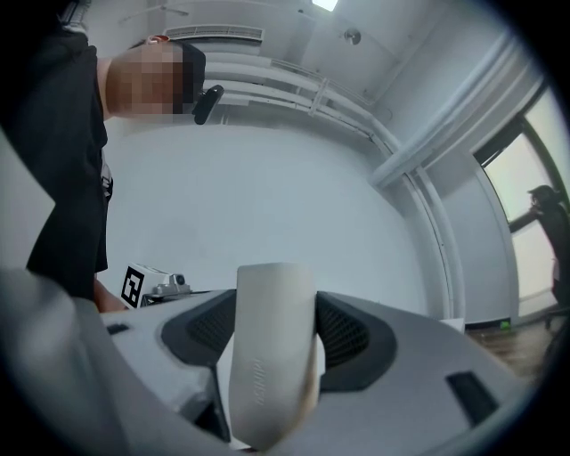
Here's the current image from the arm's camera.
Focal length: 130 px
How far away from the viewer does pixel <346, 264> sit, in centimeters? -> 92.4 centimeters.
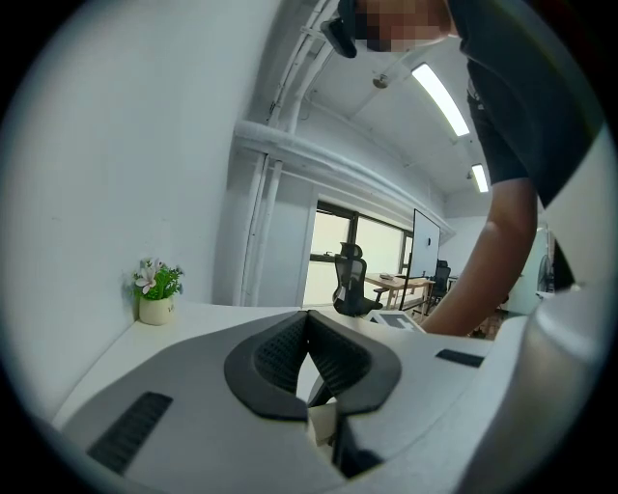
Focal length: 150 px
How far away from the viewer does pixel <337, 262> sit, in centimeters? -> 185.2 centimeters.
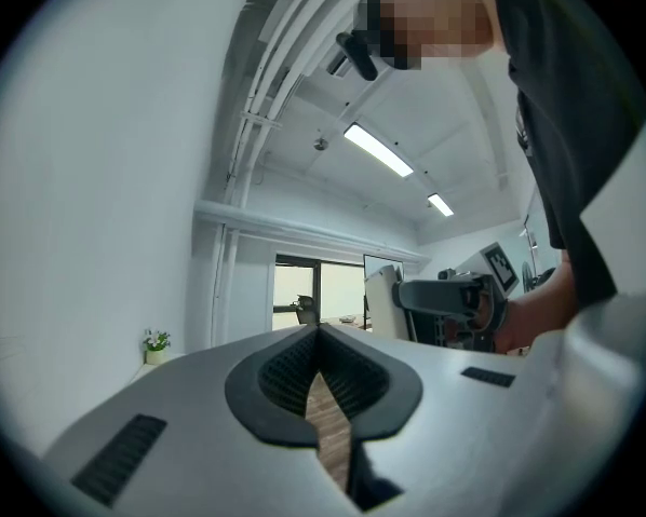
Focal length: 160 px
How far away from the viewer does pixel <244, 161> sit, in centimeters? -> 209.9 centimeters.
